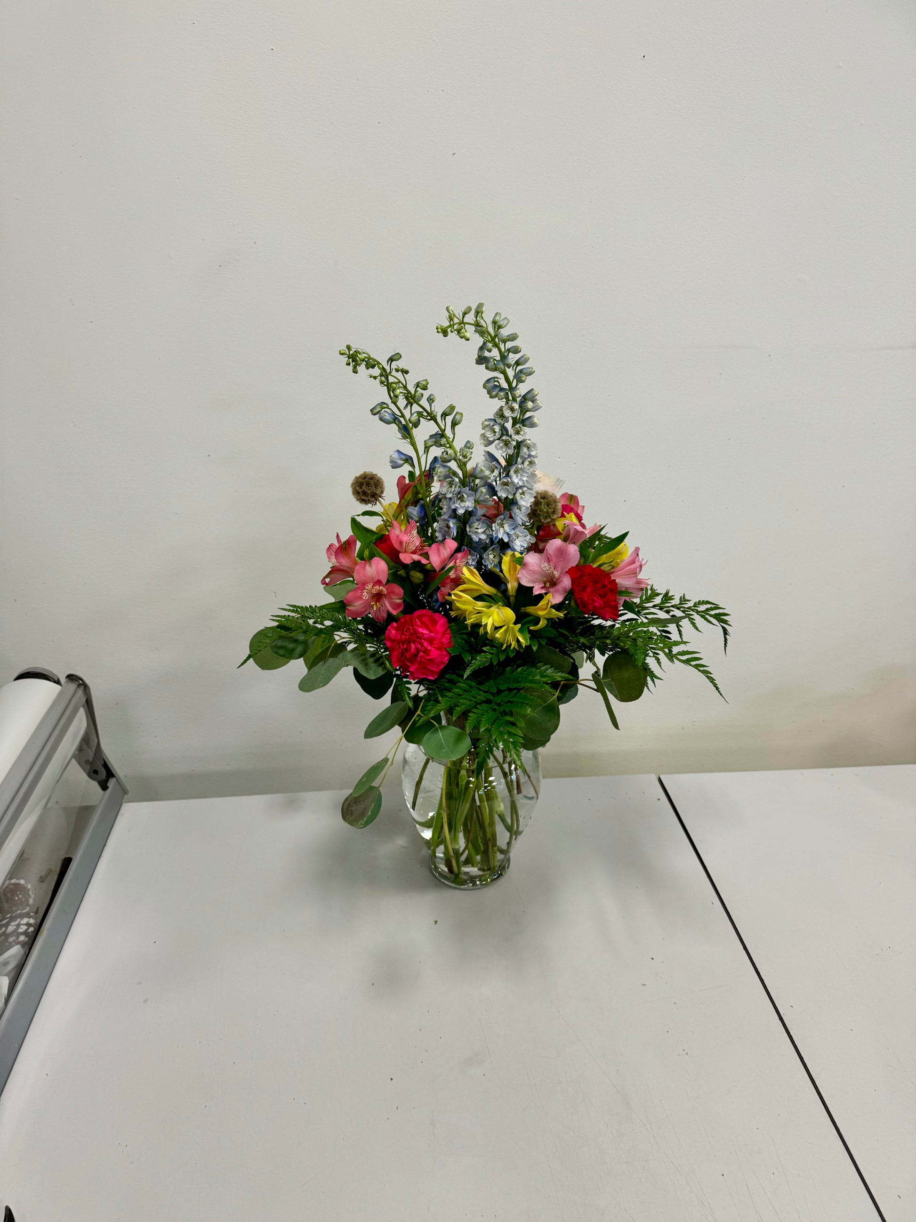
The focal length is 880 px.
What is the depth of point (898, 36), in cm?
95.6
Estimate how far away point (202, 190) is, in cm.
95.0
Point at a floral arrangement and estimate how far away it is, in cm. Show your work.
Pixel: (475, 602)
Endpoints: (465, 309), (490, 871)
Size in the image = √((490 - 465)² + (871 - 309)²) = 563 px
Actual size ≈ 49.6 cm
Distance from the camera = focal length × actual size / size in the image = 880 × 49.6 / 563 = 77.5 cm
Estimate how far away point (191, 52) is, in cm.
90.9
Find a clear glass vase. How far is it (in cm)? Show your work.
Pixel: (470, 810)
Endpoints: (463, 886), (478, 747)
Size in the image = √((478 - 463)² + (886 - 747)²) = 140 px
Actual size ≈ 14.7 cm
Distance from the camera = focal length × actual size / size in the image = 880 × 14.7 / 140 = 92.4 cm
